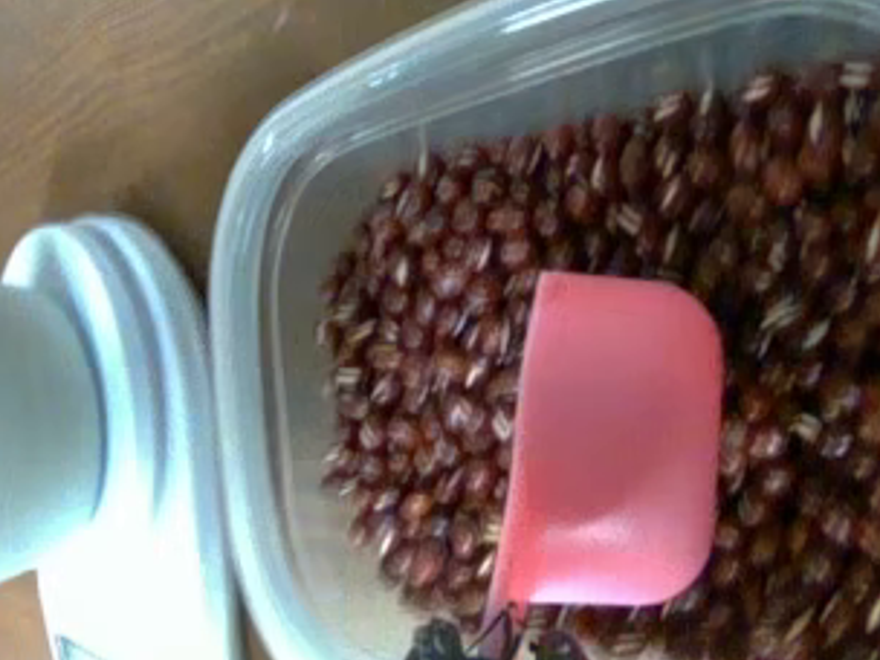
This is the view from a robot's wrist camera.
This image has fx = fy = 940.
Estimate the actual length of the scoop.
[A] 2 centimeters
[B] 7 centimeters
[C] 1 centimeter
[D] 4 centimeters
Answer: D
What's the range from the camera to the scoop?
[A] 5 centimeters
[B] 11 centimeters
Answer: B
